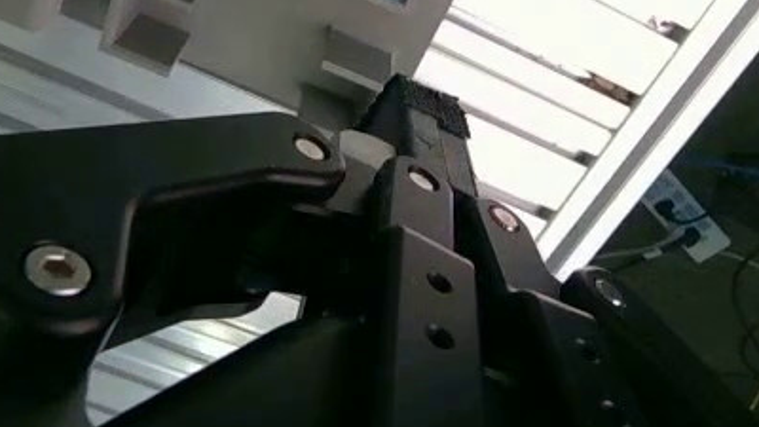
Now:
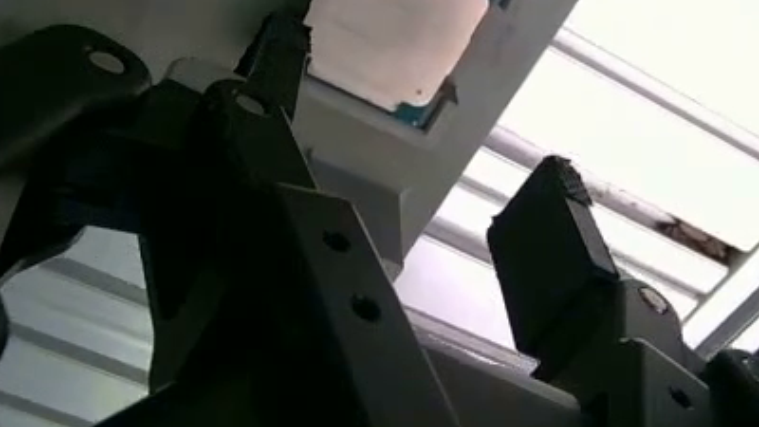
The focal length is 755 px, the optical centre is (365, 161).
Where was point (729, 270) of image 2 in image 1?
[630, 110]
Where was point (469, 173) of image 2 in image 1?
[437, 39]
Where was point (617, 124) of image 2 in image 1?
[537, 1]
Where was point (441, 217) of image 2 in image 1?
[422, 74]
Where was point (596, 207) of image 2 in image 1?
[529, 63]
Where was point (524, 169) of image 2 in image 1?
[477, 37]
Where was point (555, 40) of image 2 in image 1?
out of view
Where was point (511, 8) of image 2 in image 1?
out of view
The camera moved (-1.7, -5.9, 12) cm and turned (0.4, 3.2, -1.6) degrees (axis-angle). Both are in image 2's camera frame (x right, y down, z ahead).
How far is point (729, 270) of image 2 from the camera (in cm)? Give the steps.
In image 1: (630, 110)
Lens distortion: small
Corrected for the turn = (630, 110) rotated by (-0.4, -3.2, 1.6) degrees = (585, 123)
Parallax in y = 123 − 270 = -147 px
Pixels from centre = 123 − 161 = -38 px
Depth = (focal length × move down − pixels from centre × move ahead) ÷ parallax = (755 × (-5.9) − (-38) × 12) ÷ (-147) = (-4454.5 − (-456)) ÷ (-147) = -3998.5 ÷ (-147) = 27.2 cm
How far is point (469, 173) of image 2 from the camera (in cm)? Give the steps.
In image 1: (437, 39)
Lens distortion: small
Corrected for the turn = (437, 39) rotated by (-0.4, -3.2, 1.6) degrees = (398, 46)
Parallax in y = 46 − 173 = -127 px
Pixels from centre = 46 − 161 = -115 px
Depth = (focal length × move down − pixels from centre × move ahead) ÷ parallax = (755 × (-5.9) − (-115) × 12) ÷ (-127) = (-4454.5 − (-1380)) ÷ (-127) = -3074.5 ÷ (-127) = 24.2 cm
